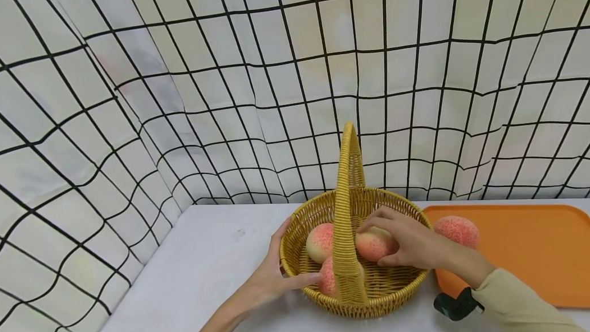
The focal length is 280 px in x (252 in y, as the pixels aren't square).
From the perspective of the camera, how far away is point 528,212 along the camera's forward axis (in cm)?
49.3

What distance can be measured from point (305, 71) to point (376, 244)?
1.126 ft

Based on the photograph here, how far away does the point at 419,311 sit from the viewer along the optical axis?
1.324 ft

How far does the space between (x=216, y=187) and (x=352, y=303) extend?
472mm

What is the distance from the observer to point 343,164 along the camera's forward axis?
0.29m

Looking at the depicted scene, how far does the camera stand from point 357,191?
542 millimetres

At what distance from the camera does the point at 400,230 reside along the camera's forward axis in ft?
1.27

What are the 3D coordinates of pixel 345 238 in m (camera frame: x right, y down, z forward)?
(0.051, 0.082, 0.277)

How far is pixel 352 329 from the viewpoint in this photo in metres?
0.40

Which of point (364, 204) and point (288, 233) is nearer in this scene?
point (288, 233)

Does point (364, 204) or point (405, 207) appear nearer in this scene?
point (405, 207)

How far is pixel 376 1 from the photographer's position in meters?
0.39

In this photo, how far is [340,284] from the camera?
317 millimetres

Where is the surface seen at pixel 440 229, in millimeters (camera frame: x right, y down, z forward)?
(246, 120, 444)

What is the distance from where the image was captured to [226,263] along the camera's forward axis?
54.6 cm

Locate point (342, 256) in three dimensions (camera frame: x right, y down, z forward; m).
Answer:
(0.049, 0.104, 0.282)

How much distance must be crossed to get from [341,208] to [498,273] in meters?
0.21

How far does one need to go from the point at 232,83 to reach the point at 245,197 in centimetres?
32.6

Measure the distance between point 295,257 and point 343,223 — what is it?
0.25m

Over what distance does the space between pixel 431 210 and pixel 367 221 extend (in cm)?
17.8
